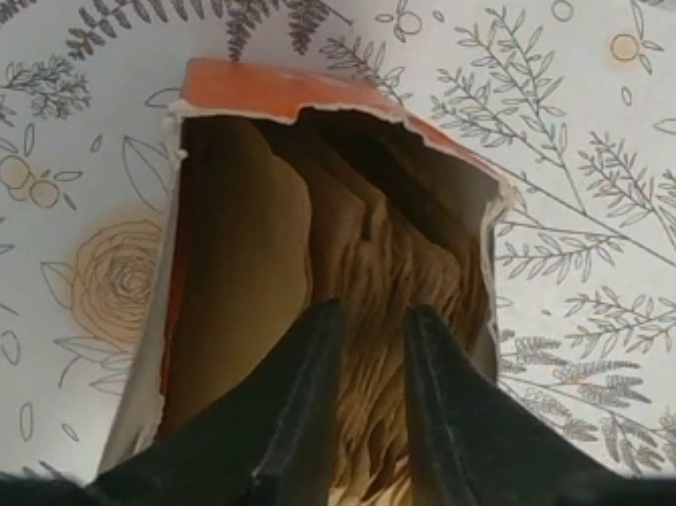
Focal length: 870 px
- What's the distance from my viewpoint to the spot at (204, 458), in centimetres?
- 8.2 cm
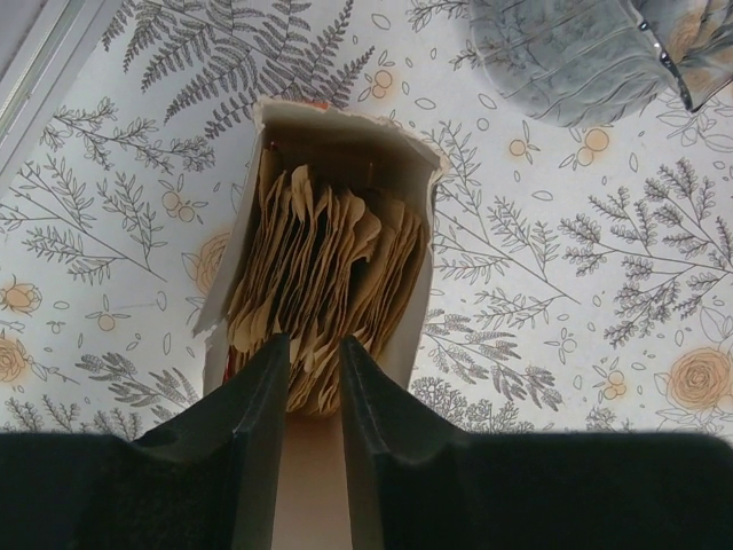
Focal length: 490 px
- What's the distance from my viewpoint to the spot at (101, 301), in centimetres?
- 25.5 cm
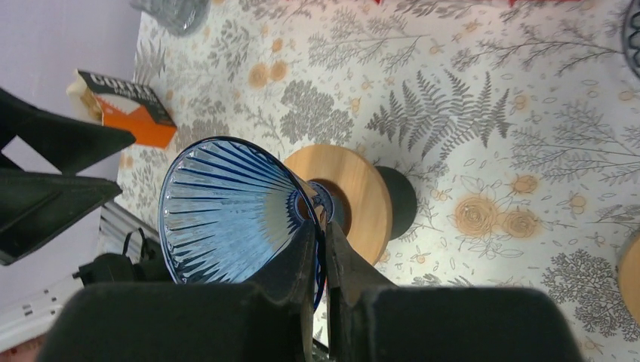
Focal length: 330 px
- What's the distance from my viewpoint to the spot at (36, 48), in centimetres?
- 60.7 cm
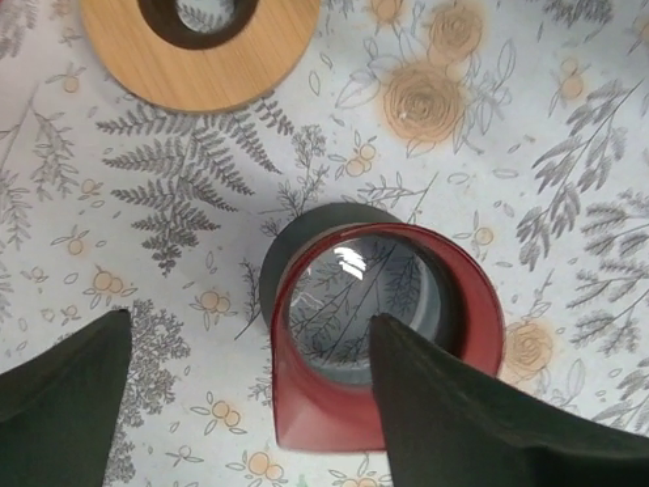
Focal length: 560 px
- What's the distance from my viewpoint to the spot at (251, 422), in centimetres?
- 30.6 cm
